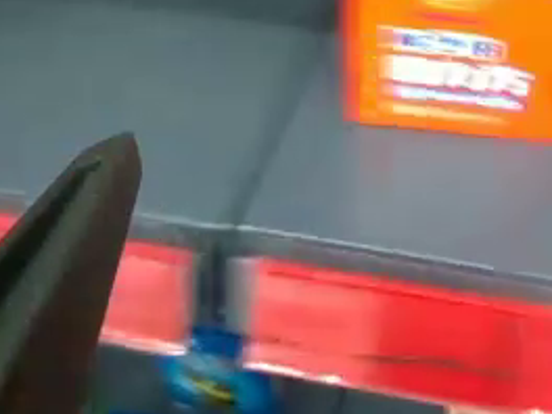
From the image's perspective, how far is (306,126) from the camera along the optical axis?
0.275 m

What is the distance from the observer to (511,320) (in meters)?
0.214

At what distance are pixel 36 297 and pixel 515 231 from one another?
0.579ft

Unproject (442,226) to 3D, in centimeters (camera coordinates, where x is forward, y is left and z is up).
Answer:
(23.1, -5.7, -0.7)

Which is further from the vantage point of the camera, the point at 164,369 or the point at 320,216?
the point at 164,369

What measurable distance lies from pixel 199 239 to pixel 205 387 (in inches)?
15.26

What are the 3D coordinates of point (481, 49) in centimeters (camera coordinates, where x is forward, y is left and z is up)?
(23.6, -7.3, 5.6)

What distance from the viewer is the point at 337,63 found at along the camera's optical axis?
0.999ft

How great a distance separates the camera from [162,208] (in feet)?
0.816

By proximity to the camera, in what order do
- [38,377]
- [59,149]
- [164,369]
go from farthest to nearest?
[164,369], [59,149], [38,377]

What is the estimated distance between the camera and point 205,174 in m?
0.259

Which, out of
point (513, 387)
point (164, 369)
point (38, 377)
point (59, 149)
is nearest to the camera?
point (38, 377)

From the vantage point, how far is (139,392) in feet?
2.089

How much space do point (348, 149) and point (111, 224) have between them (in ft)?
0.532

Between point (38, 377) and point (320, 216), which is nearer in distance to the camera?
point (38, 377)

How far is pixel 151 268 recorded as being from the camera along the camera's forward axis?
24.4cm

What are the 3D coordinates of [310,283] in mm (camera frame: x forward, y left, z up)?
(229, -12, -25)

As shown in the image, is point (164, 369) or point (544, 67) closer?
point (544, 67)

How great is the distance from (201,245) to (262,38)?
12.5 centimetres

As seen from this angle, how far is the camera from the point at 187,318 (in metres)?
0.248

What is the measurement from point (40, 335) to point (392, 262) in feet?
0.495

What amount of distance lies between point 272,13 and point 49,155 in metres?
0.132

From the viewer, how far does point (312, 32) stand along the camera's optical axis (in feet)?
1.065
